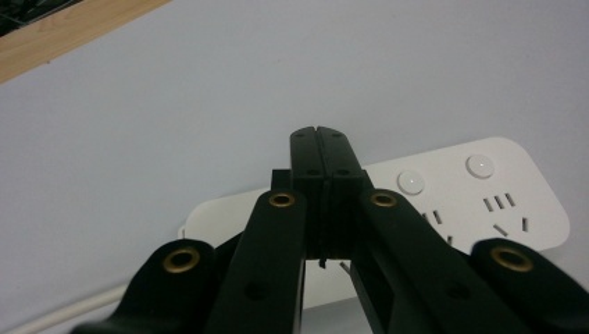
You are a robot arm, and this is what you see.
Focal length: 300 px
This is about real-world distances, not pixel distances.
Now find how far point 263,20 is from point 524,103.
I'd say 234 millimeters.

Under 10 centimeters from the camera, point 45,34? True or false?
False.

